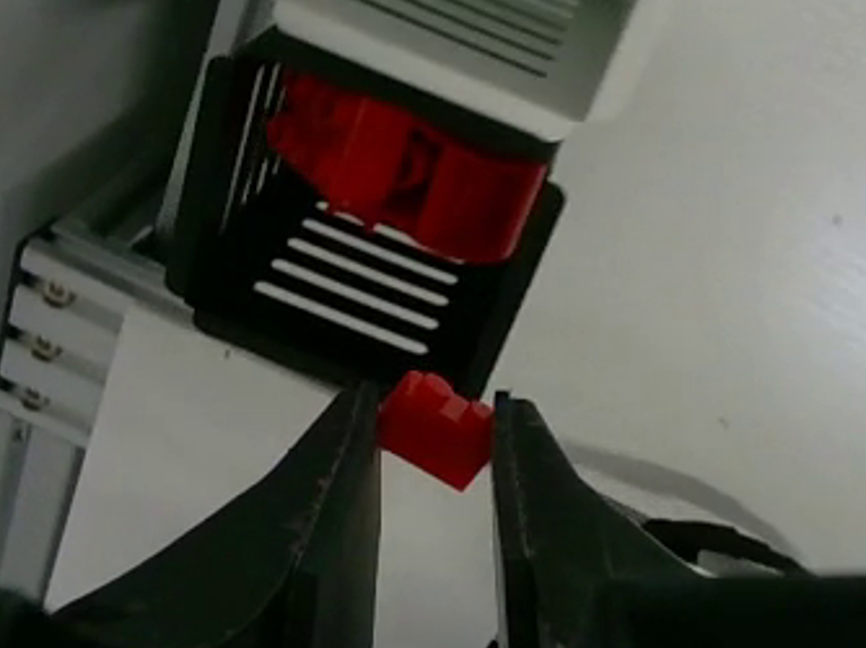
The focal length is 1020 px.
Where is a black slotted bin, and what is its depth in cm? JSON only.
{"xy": [346, 301], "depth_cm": 28.4}
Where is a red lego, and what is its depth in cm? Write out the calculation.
Location: (431, 428)
Edges: (418, 464), (455, 396)
Apparent span = sqrt((455 - 418)^2 + (464 - 396)^2) = 77 px
Physical span ≈ 1.1 cm
Distance from the camera = focal length * physical span / apparent span = 1020 * 1.1 / 77 = 14.6 cm
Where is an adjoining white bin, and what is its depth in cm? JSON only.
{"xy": [545, 47], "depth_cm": 24.5}
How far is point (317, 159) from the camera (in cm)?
26.2
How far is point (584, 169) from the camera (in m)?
0.333
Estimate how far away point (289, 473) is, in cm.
11.0
